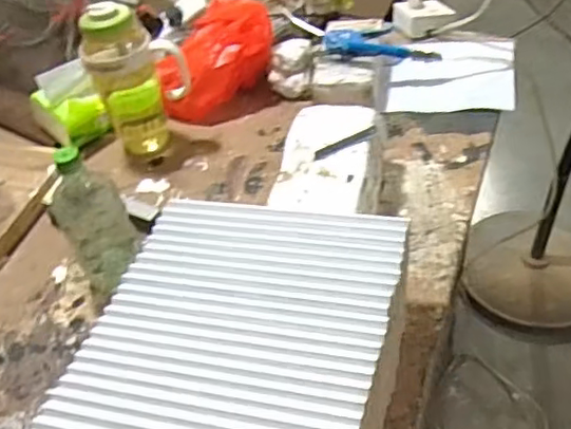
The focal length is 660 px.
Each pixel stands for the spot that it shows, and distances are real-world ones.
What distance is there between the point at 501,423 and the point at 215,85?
94.9cm

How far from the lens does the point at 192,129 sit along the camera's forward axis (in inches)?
40.16

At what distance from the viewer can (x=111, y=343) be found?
2.149 feet

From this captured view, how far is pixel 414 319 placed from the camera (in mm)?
729

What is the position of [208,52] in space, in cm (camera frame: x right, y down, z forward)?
(-11.5, -24.3, 99.0)

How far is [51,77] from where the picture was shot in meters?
0.955

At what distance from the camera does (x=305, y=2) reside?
1143 millimetres

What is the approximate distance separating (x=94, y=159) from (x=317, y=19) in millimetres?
452

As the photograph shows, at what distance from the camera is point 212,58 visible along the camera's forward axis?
0.990 m

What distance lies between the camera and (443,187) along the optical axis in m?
0.868

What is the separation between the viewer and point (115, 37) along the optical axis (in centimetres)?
89.3

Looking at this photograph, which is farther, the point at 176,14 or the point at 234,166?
the point at 176,14

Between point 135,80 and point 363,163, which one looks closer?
point 363,163

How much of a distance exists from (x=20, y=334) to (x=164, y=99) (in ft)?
1.347

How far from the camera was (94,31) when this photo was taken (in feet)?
2.872

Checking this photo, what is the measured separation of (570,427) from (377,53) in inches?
38.29

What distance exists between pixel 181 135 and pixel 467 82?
45.2 cm

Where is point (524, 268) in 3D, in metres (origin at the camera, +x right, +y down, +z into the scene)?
(0.585, 0.133, 1.605)

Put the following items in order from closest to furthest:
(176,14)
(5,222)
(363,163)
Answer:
(363,163) → (5,222) → (176,14)

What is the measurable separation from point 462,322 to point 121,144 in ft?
3.087

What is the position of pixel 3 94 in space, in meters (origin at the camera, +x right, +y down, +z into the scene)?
(-0.473, -0.201, 1.112)

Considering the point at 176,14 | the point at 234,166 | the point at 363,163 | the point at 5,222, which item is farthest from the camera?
the point at 176,14
